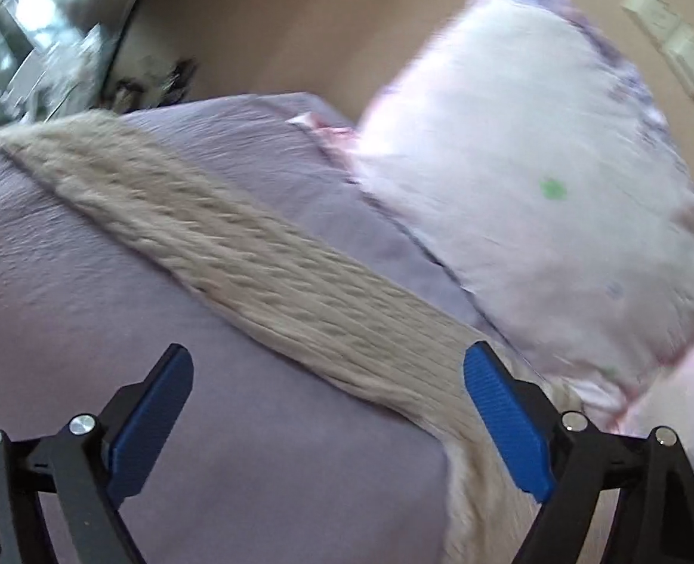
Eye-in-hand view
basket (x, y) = Not in the image.
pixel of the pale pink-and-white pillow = column 541, row 159
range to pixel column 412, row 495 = 19 centimetres.
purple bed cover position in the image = column 33, row 279
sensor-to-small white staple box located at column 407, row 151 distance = Not found.
